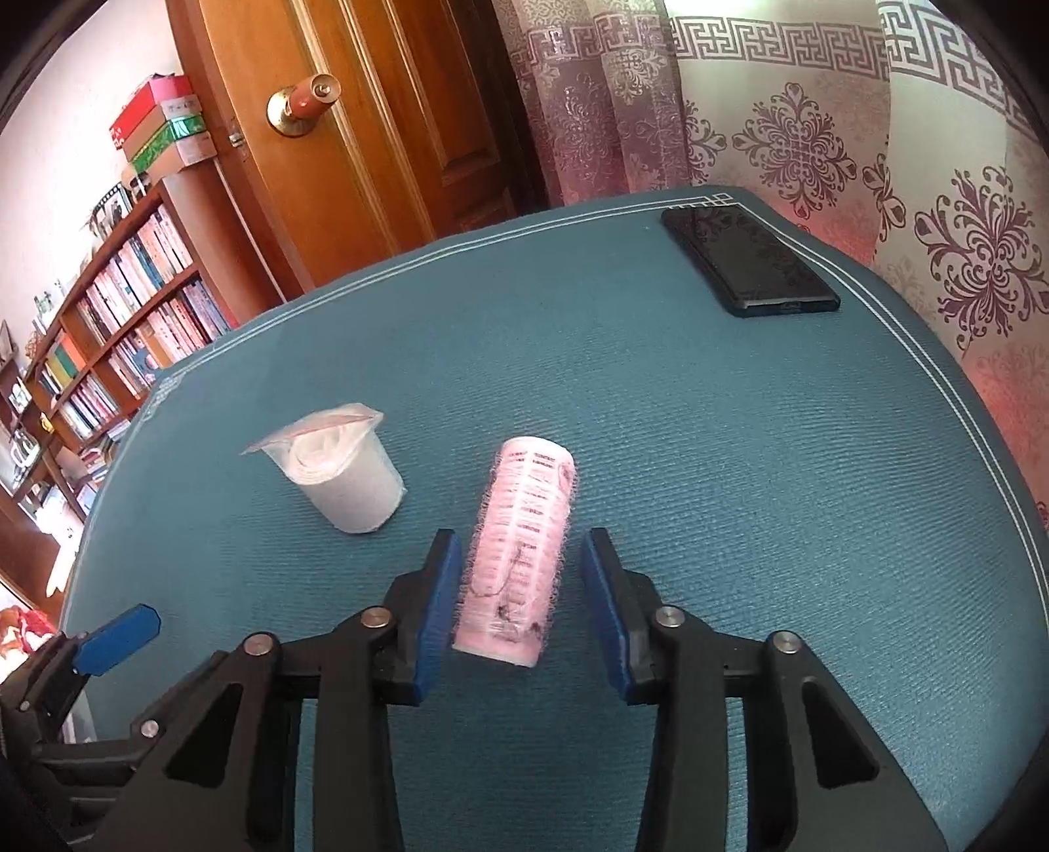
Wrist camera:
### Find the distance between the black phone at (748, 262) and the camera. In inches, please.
8.2 in

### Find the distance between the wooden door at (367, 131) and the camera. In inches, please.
15.5 in

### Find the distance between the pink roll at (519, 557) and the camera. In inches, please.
4.3 in

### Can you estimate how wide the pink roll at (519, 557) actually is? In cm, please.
2.8 cm

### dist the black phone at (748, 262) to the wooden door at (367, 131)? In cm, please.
49.3 cm

